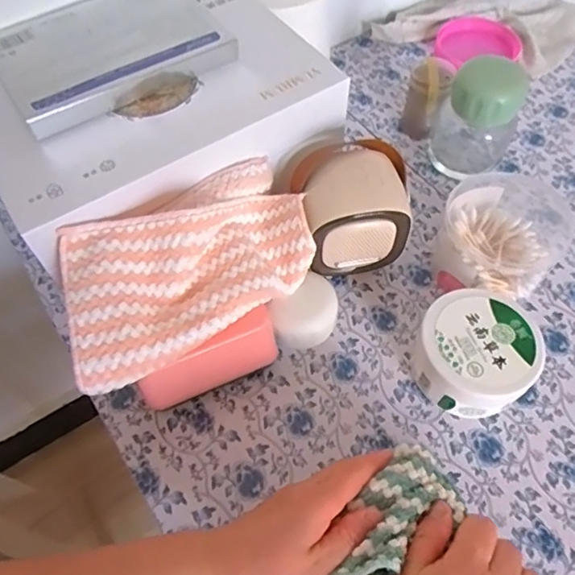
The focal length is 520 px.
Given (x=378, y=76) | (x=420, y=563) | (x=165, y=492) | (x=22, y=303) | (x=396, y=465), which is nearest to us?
(x=420, y=563)

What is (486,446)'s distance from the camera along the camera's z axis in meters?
0.42

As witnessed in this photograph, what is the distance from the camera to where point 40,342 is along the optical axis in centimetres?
83.3

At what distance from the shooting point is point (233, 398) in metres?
0.44

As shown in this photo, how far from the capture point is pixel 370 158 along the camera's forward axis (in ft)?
1.50

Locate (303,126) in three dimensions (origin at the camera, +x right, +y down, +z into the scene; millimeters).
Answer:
(14, -139, 453)

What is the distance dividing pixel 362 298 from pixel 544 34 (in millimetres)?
485

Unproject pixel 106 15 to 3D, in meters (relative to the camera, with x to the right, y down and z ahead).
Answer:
(-0.159, -0.239, 0.460)

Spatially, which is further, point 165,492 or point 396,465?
point 165,492

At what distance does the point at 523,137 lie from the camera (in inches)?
23.75

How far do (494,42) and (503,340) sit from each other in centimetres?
46.9

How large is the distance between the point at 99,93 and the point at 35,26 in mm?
107

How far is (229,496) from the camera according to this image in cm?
39.9

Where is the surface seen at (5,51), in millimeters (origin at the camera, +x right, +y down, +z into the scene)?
(-236, -197, 438)

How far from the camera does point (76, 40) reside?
44.9cm

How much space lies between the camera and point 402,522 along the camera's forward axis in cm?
32.6

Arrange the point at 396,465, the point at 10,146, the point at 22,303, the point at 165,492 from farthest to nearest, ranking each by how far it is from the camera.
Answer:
1. the point at 22,303
2. the point at 10,146
3. the point at 165,492
4. the point at 396,465

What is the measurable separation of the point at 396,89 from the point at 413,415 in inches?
16.35

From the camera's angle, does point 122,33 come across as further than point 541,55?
No

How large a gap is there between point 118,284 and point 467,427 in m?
0.29

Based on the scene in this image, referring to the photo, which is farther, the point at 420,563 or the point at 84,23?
the point at 84,23

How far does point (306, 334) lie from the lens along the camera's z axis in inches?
17.55

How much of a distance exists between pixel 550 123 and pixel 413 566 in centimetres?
52.7
